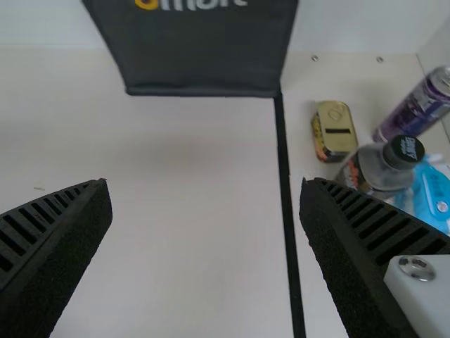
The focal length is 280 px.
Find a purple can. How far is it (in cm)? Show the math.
Location: (425, 105)
Edge pixels: (405, 98), (432, 123)
Size in pixels = √((432 - 405)² + (123 - 98)²) = 37 px
Real size ≈ 5.4 cm
Distance = focal length × real size / size in pixels = 280 × 5.4 / 37 = 40.9 cm
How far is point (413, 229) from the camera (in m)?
0.08
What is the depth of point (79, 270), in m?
0.09
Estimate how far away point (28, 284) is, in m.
0.06
